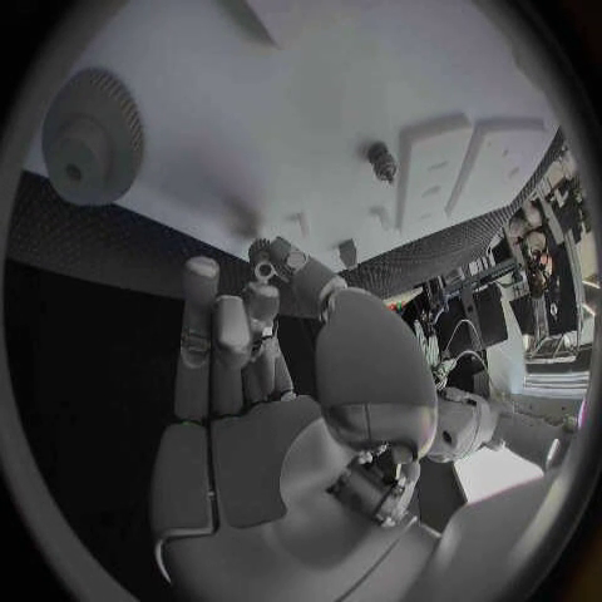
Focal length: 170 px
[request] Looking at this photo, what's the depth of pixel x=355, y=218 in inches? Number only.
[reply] 5.8
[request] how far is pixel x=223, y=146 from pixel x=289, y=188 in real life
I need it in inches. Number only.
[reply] 1.9
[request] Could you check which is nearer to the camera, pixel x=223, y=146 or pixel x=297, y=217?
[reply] pixel x=223, y=146
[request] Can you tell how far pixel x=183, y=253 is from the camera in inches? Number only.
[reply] 5.6
